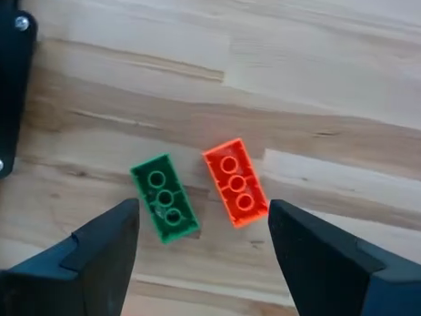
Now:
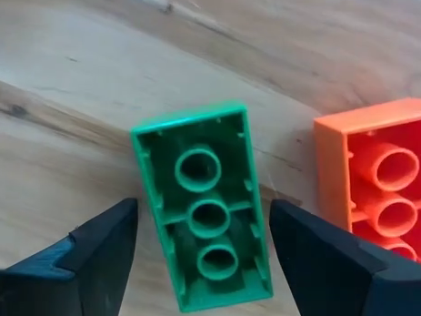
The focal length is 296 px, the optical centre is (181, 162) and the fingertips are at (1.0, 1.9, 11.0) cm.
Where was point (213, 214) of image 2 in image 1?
[166, 196]
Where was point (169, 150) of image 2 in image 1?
[145, 174]
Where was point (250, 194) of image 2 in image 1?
[177, 185]
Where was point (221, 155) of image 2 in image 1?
[164, 173]
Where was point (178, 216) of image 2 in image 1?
[153, 201]
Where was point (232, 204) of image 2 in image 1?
[173, 191]
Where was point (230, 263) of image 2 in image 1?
[178, 218]
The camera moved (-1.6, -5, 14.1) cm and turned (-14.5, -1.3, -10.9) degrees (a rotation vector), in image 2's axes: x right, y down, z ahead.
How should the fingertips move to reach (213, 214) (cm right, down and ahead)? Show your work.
Match in image 1: (166, 196)
Lens distortion: small
With the camera's turn undone = (166, 196) rotated by (14.5, 1.3, 10.9) degrees = (174, 118)
Disparity in y = 118 - 214 = -96 px
Pixels from centre = 118 - 162 = -44 px
Depth = (focal length * move down - pixels from centre * move ahead) / disparity = (296 * (-5) - (-44) * 14.1) / (-96) = (-1480 - (-620.4)) / (-96) = -859.6 / (-96) = 9.0 cm
Right of the camera = (x - centre x) * depth / focal length = (213 - 181) * 9.0 / 296 = 1.0 cm
Down from the camera = (y - centre y) * depth / focal length = (214 - 162) * 9.0 / 296 = 1.6 cm
From the fingertips = (right, down, depth) - fingertips = (1.0, 1.6, 9.0) - (1.0, 1.9, 11.0) = (0.0, -0.3, -2.0) cm
Would the fingertips close on that exact spot? yes
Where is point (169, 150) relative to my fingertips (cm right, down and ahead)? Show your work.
Match in image 1: (145, 174)
Lens distortion: small
With the camera's turn undone = (145, 174) rotated by (14.5, 1.3, 10.9) degrees = (157, 92)
Disparity in y = 92 - 150 = -58 px
Pixels from centre = 92 - 162 = -70 px
Depth = (focal length * move down - pixels from centre * move ahead) / disparity = (296 * (-5) - (-70) * 14.1) / (-58) = (-1480 - (-987)) / (-58) = -493 / (-58) = 8.5 cm
Right of the camera = (x - centre x) * depth / focal length = (169 - 181) * 8.5 / 296 = -0.3 cm
Down from the camera = (y - centre y) * depth / focal length = (150 - 162) * 8.5 / 296 = -0.3 cm
From the fingertips = (right, down, depth) - fingertips = (-0.3, -0.3, 8.5) - (1.0, 1.9, 11.0) = (-1.3, -2.2, -2.5) cm
Would the fingertips close on that exact spot? no
